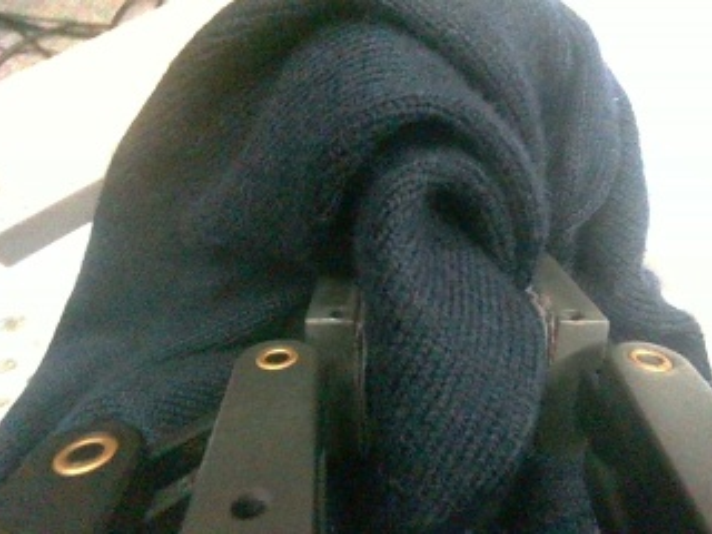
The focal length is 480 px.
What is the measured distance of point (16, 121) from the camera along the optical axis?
0.927 ft

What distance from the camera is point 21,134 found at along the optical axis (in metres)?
0.279

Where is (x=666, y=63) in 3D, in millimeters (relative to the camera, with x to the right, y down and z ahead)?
(160, -105, 236)

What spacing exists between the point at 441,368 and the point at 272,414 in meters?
0.024

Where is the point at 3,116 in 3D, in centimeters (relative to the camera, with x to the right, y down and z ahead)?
(-19.7, -8.4, 28.4)

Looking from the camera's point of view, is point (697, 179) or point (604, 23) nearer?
point (697, 179)

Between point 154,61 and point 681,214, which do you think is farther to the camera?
point 154,61

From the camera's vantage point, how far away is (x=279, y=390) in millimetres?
68

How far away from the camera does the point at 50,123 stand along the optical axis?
28.0 cm

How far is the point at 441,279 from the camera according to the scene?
0.073 metres

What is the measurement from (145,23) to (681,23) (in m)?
0.311

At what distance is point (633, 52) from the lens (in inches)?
9.48

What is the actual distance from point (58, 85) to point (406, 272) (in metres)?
0.302

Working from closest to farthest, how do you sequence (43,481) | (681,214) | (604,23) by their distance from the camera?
(43,481)
(681,214)
(604,23)

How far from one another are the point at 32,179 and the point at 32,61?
1.162 metres

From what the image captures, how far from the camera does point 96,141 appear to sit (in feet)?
0.898

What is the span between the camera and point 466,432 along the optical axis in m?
0.066

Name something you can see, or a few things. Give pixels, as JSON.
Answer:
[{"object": "dark navy knitted garment", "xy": [408, 223]}]
